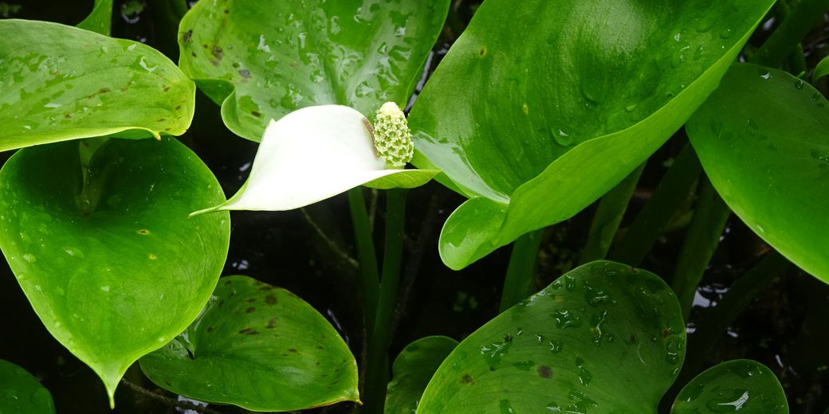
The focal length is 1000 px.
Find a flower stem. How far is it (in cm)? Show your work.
Position in the image: (365, 255)
Endpoints: (356, 187), (373, 328)
Apparent size = sqrt((373 - 356)**2 + (328 - 187)**2) = 142 px
Actual size ~ 4.2 cm
Depth = focal length * actual size / apparent size = 1000 * 4.2 / 142 = 29.6 cm
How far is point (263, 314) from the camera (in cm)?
27.5
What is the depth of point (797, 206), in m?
0.227
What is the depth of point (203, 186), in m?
0.246
